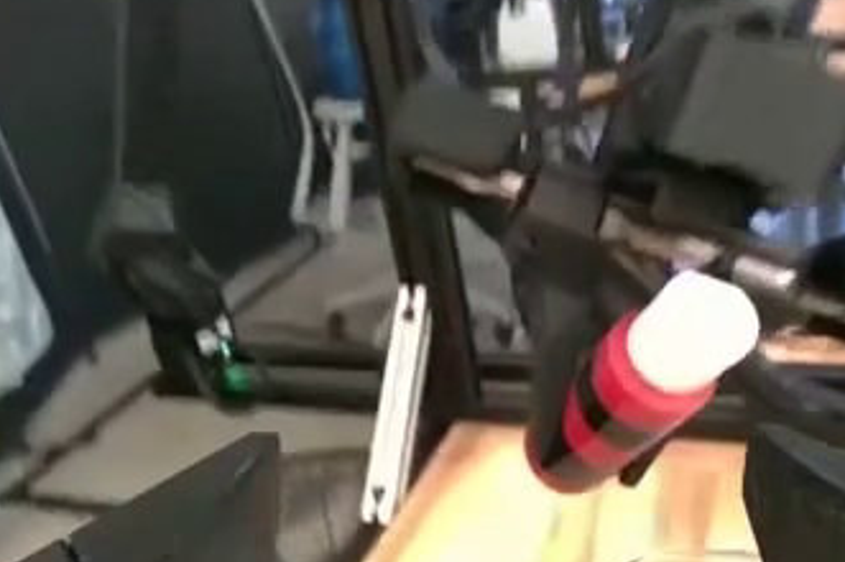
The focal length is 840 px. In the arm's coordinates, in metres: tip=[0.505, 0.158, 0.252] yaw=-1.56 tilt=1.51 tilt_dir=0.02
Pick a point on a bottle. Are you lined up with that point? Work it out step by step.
Bottle: at (644, 392)
Going straight down, the gripper lands: below the picture
Error right in the picture ≈ 0.031 m
Error up in the picture ≈ 0.104 m
Picture right, in the arm's axes = (cos(yaw), sin(yaw)) = (cos(-1.56), sin(-1.56)) = (0.011, -1.000)
Picture up, in the arm's axes = (-sin(yaw), cos(yaw)) = (1.000, 0.011)
Move = error right × picture right + error up × picture up = 0.031 × (0.011, -1.000) + 0.104 × (1.000, 0.011) = (0.104, -0.030) m
New position = tip + move = (0.505, 0.158) + (0.104, -0.030) = (0.609, 0.128) m
Length of the move = √(0.104² + (-0.030)²) = 0.108 m
Lined up (within 0.02 m)? 0.108 ≥ 0.02, so no
